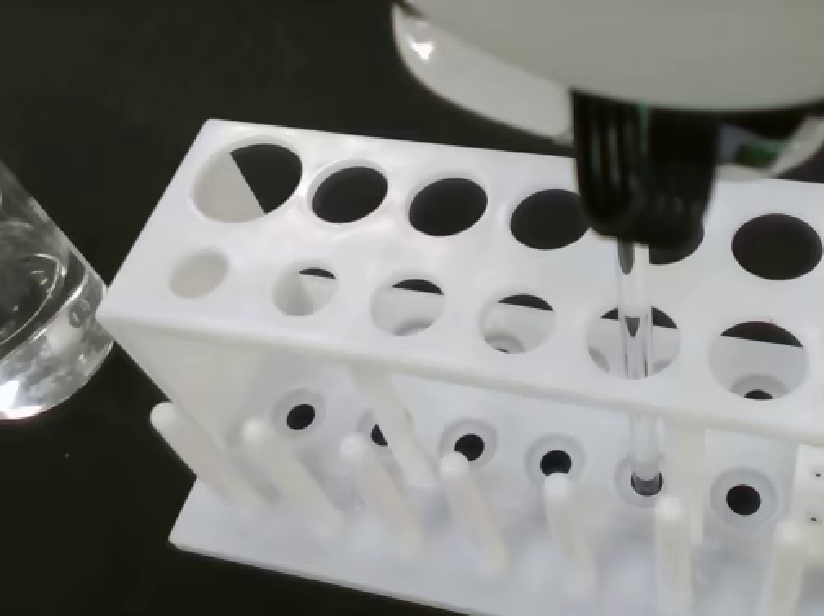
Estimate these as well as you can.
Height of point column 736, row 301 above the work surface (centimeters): 9
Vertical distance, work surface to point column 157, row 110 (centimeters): 0
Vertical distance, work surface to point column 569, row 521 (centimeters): 6
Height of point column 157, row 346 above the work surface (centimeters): 7
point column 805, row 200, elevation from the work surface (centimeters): 9
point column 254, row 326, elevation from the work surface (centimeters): 9
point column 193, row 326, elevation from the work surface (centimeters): 9
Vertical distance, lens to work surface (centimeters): 29
